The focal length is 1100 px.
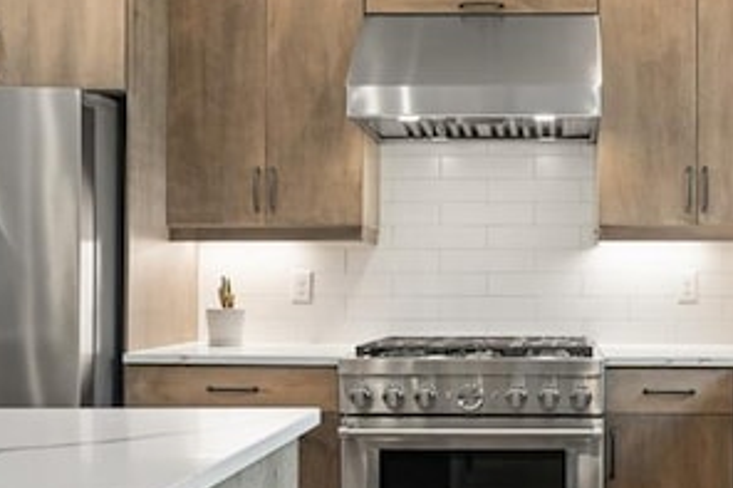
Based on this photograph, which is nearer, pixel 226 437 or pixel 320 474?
pixel 226 437

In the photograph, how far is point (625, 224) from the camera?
3949 millimetres

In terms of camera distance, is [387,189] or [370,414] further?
[387,189]

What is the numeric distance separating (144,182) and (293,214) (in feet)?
1.73

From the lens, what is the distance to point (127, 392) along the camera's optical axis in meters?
3.89

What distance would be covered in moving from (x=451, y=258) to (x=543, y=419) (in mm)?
950

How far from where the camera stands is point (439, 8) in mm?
4044

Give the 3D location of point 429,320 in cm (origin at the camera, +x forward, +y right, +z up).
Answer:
(436, 25, -31)

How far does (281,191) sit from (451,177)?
693 millimetres

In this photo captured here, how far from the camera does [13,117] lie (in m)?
3.69

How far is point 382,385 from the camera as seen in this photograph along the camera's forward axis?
3686 mm

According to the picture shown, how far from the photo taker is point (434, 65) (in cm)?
388

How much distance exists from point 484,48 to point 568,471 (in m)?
1.51

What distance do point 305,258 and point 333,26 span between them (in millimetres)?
921

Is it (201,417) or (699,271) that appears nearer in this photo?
(201,417)

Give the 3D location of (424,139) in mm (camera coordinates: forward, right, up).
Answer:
(4334, 232, 406)

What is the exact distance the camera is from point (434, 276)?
4.36 meters

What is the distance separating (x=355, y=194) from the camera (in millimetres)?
4084

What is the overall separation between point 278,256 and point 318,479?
40.5 inches

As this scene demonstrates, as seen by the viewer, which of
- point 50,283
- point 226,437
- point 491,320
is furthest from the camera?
point 491,320

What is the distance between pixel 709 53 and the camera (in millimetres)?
3912

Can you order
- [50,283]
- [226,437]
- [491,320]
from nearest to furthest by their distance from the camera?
1. [226,437]
2. [50,283]
3. [491,320]

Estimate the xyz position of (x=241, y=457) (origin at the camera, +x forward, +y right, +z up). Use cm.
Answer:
(154, -17, -29)
